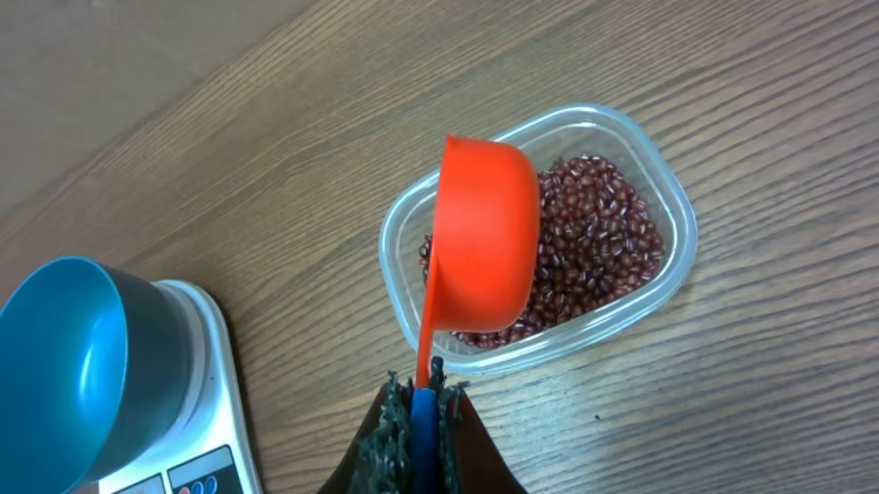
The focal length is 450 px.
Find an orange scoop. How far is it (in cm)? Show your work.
Position in the image: (486, 214)
Edges: (430, 260), (532, 273)
Span in pixels = √((532 − 430)² + (273 − 260)²) = 103 px
True span ≈ 2.8 cm
Distance = focal length × true span / span in pixels = 450 × 2.8 / 103 = 12.2 cm
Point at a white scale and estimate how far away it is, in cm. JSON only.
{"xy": [197, 461], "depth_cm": 34.3}
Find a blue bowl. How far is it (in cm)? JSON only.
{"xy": [92, 330], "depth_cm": 38.1}
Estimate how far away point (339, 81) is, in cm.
40.7
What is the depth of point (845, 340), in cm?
23.3
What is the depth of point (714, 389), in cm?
24.9
